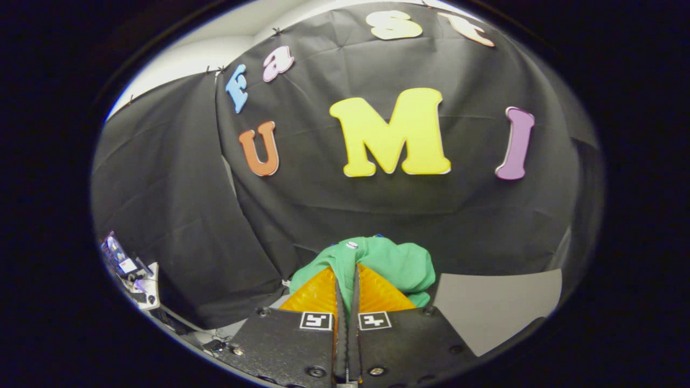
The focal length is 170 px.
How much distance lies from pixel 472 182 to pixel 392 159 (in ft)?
0.966

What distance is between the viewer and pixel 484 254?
1.814 ft

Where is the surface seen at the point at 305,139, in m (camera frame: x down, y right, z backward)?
(-0.267, -0.180, -0.650)

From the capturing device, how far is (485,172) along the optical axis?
435mm

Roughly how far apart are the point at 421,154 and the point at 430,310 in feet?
1.725

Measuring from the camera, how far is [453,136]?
431 mm

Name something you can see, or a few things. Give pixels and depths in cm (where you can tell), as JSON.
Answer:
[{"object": "black cloth wall", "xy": [378, 210], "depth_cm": 67.7}, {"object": "green garment", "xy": [396, 262]}]

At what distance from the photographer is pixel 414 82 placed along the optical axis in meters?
0.386

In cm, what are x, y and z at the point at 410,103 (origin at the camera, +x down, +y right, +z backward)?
(-32.6, 18.3, -42.8)

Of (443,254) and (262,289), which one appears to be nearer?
(443,254)

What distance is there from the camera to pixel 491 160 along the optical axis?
1.334ft

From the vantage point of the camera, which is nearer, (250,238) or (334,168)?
(334,168)

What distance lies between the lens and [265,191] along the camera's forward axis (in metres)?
0.925

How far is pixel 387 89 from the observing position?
1.411 ft

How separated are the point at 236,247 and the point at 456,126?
141.9 centimetres

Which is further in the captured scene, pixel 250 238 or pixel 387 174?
pixel 250 238

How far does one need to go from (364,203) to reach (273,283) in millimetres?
1265

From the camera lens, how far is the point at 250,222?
1068mm
